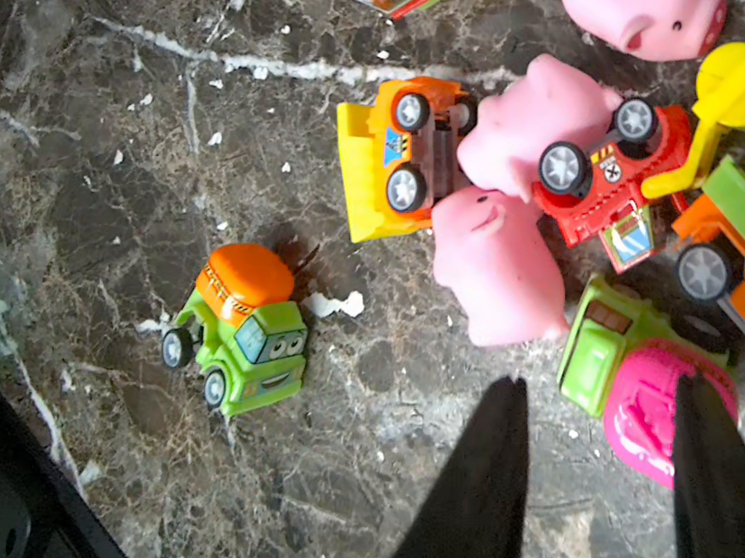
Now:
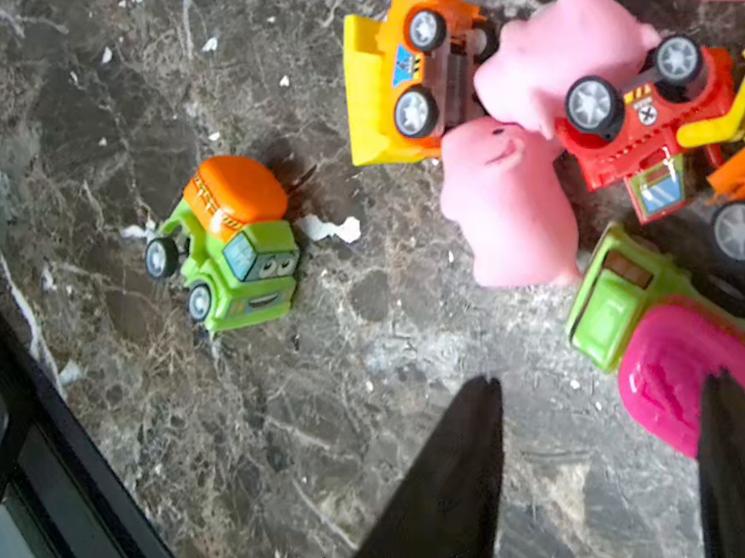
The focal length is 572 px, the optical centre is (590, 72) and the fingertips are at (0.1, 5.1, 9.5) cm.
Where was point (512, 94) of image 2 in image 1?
[491, 164]
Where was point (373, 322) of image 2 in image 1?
[380, 392]
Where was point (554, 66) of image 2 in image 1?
[527, 135]
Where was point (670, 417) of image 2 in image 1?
[653, 455]
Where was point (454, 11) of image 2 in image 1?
[437, 91]
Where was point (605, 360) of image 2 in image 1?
[592, 406]
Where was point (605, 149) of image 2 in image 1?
[578, 207]
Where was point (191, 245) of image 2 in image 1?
[204, 333]
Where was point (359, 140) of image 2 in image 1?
[356, 218]
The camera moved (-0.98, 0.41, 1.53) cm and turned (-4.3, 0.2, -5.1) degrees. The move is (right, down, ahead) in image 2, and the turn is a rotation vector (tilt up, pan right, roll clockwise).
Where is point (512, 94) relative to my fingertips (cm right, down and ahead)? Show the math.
Match in image 1: (491, 164)
Lens distortion: small
Without the rotation = (491, 164) rotated by (4.3, -0.2, 5.1) degrees = (484, 111)
Shift in x = 484 - 512 = -28 px
Pixels from centre = 484 - 590 = -106 px
Depth = (focal length × move right - pixels from centre × move ahead) / shift = (572 × (-0.98) - (-106) × 1.53) / (-28) = (-560.56 - (-162.18)) / (-28) = -398.38 / (-28) = 14.2 cm
Right of the camera = (x - centre x) × depth / focal length = (512 - 590) × 14.2 / 572 = -1.9 cm
Down from the camera = (y - centre y) × depth / focal length = (94 - 72) × 14.2 / 572 = 0.5 cm
From the fingertips = (right, down, depth) - fingertips = (-1.9, 0.5, 14.2) - (0.1, 5.1, 9.5) = (-2.0, -4.6, 4.7) cm
Between the fingers? no
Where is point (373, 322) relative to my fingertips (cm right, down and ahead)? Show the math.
Match in image 1: (380, 392)
Lens distortion: small, but non-square pixels can throw off triangulation
Depth by eye ≈ 19.1 cm
Right of the camera ≈ -7.3 cm
Down from the camera ≈ 7.8 cm
From the fingertips = (right, down, depth) - fingertips = (-7.3, 7.8, 19.1) - (0.1, 5.1, 9.5) = (-7.4, 2.7, 9.6) cm
Between the fingers? no
